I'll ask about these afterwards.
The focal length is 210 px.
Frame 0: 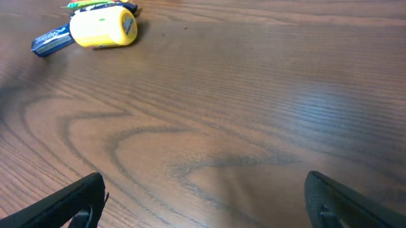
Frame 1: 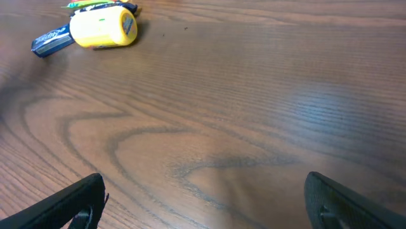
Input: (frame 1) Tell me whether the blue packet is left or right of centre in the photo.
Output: left
